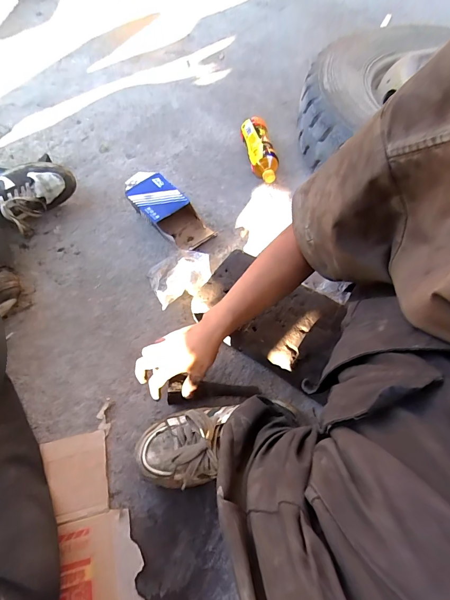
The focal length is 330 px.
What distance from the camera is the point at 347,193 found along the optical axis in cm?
31.3

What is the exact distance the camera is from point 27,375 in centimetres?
59.8

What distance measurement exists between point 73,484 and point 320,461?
1.543 feet

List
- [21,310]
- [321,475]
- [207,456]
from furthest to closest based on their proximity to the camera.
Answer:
[21,310]
[207,456]
[321,475]

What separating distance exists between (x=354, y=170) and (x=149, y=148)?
0.725m

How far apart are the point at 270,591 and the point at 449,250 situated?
25.5cm

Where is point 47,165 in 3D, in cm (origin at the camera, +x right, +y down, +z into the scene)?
(-39.3, -29.8, 73.0)

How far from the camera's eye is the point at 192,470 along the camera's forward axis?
46.2 cm

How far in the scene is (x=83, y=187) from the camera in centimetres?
79.2

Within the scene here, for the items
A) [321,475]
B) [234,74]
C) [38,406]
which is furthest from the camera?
[234,74]

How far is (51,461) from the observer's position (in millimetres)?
526

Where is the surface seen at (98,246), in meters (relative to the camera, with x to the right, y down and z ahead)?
(-0.285, -0.120, 0.741)

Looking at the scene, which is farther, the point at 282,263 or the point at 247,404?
the point at 282,263

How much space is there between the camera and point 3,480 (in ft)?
1.503

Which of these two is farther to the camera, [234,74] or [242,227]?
[234,74]

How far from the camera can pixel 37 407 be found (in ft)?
1.875

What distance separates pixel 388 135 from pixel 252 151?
1.845 ft

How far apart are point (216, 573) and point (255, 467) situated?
1.059ft

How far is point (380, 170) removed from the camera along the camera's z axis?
0.282 meters

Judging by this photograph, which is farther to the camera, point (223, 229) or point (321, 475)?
point (223, 229)

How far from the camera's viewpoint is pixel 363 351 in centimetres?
27.4

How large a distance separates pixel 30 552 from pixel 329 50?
3.609 feet

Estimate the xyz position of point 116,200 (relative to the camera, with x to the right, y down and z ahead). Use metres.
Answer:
(-0.259, -0.239, 0.788)
